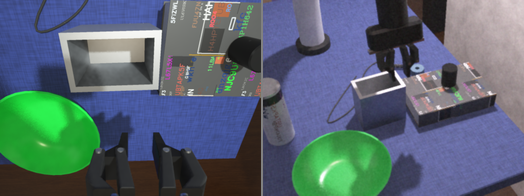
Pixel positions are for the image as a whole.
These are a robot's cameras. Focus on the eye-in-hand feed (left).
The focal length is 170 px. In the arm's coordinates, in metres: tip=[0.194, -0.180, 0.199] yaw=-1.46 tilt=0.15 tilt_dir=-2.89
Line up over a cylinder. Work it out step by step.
Cylinder: at (246, 53)
Spot straight below the gripper: (133, 82)
Offset right in the picture: about 0.118 m
Offset up in the picture: about 0.061 m
Picture right, in the arm's axes = (cos(yaw), sin(yaw)) = (cos(-1.46), sin(-1.46)) = (0.111, -0.994)
Picture up, in the arm's axes = (-sin(yaw), cos(yaw)) = (0.994, 0.111)
Move = offset right * picture right + offset up * picture up = 0.118 * (0.111, -0.994) + 0.061 * (0.994, 0.111) = (0.074, -0.111) m
New position = tip + move = (0.194, -0.180) + (0.074, -0.111) = (0.268, -0.291) m
Distance to move = sqrt(0.074^2 + (-0.111)^2) = 0.133 m
Already lined up (within 0.02 m)? 0.133 >= 0.02, so no
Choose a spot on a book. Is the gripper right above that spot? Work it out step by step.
Book: at (206, 48)
Spot straight below the gripper: (133, 82)
Offset right in the picture: about 0.090 m
Offset up in the picture: about 0.058 m
Picture right, in the arm's axes = (cos(yaw), sin(yaw)) = (cos(-1.46), sin(-1.46)) = (0.111, -0.994)
Picture up, in the arm's axes = (-sin(yaw), cos(yaw)) = (0.994, 0.111)
Move = offset right * picture right + offset up * picture up = 0.090 * (0.111, -0.994) + 0.058 * (0.994, 0.111) = (0.068, -0.083) m
New position = tip + move = (0.194, -0.180) + (0.068, -0.083) = (0.262, -0.263) m
Distance to move = sqrt(0.068^2 + (-0.083)^2) = 0.107 m
Lined up (within 0.02 m)? 0.107 >= 0.02, so no
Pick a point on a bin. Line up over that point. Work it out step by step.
Bin: at (112, 57)
Spot straight below the gripper: (133, 82)
Offset right in the picture: about -0.032 m
Offset up in the picture: about 0.041 m
Picture right, in the arm's axes = (cos(yaw), sin(yaw)) = (cos(-1.46), sin(-1.46)) = (0.111, -0.994)
Picture up, in the arm's axes = (-sin(yaw), cos(yaw)) = (0.994, 0.111)
Move = offset right * picture right + offset up * picture up = -0.032 * (0.111, -0.994) + 0.041 * (0.994, 0.111) = (0.037, 0.036) m
New position = tip + move = (0.194, -0.180) + (0.037, 0.036) = (0.231, -0.144) m
Distance to move = sqrt(0.037^2 + 0.036^2) = 0.052 m
Already lined up (within 0.02 m)? 0.052 >= 0.02, so no
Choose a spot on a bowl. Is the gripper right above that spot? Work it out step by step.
Bowl: at (46, 133)
Spot straight below the gripper: (133, 82)
Offset right in the picture: about -0.157 m
Offset up in the picture: about -0.097 m
Picture right, in the arm's axes = (cos(yaw), sin(yaw)) = (cos(-1.46), sin(-1.46)) = (0.111, -0.994)
Picture up, in the arm's axes = (-sin(yaw), cos(yaw)) = (0.994, 0.111)
Move = offset right * picture right + offset up * picture up = -0.157 * (0.111, -0.994) + (-0.097) * (0.994, 0.111) = (-0.114, 0.145) m
New position = tip + move = (0.194, -0.180) + (-0.114, 0.145) = (0.080, -0.035) m
Distance to move = sqrt((-0.114)^2 + 0.145^2) = 0.184 m
Lined up (within 0.02 m)? 0.184 >= 0.02, so no
